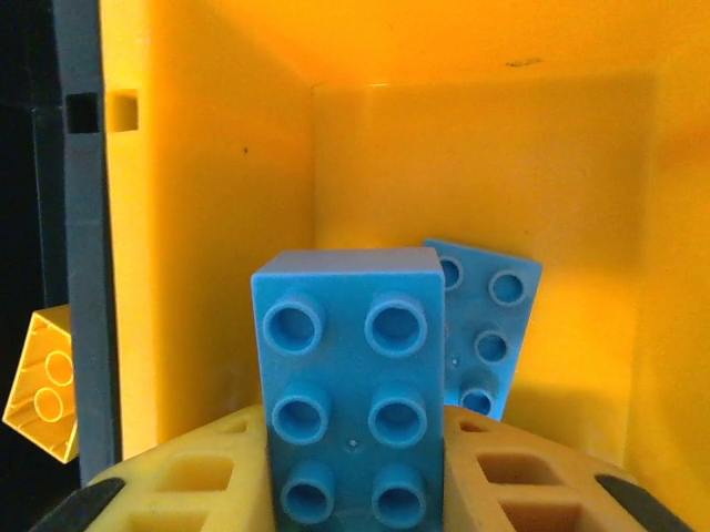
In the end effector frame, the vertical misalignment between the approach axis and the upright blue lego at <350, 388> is 0.024 metres up.
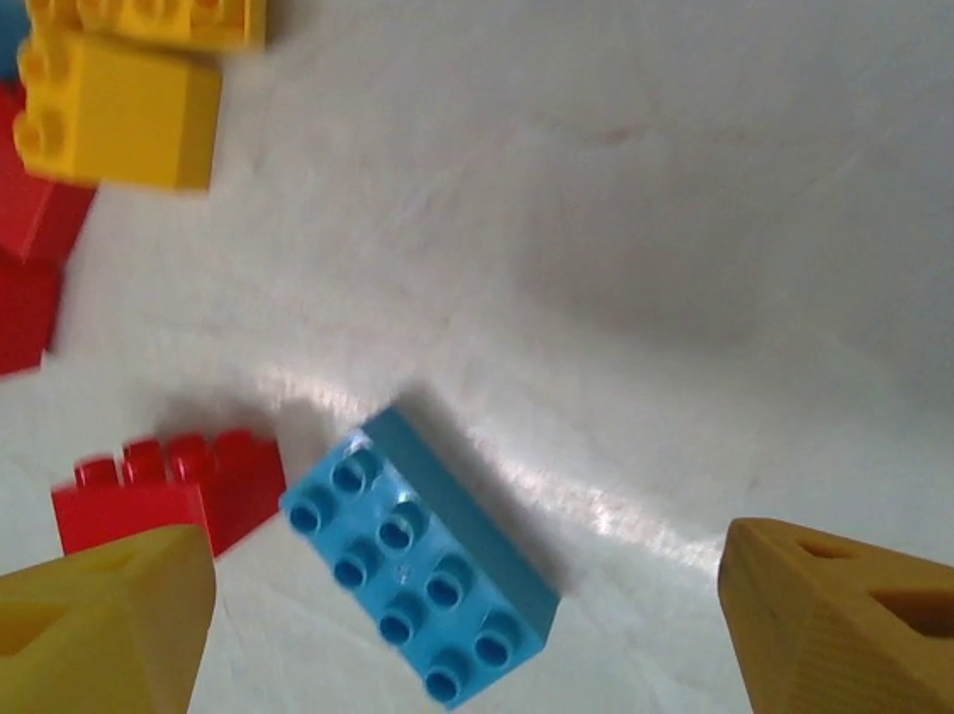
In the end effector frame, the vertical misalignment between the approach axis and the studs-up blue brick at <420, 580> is 0.049 metres down.
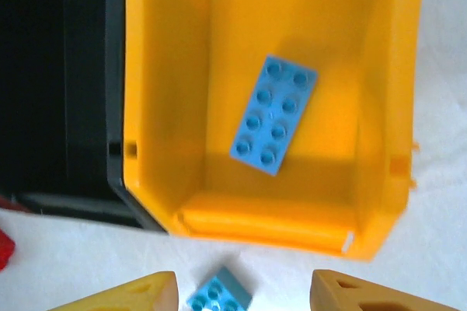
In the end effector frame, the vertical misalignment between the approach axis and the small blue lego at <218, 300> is 0.094 metres down.
